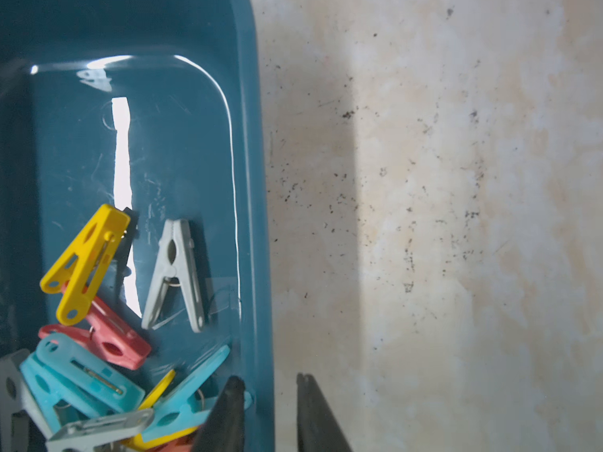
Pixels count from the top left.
Is the yellow clothespin near (87, 255) at a distance of less than 5 centimeters from the tips of the gripper fingers?
A) Yes B) No
B
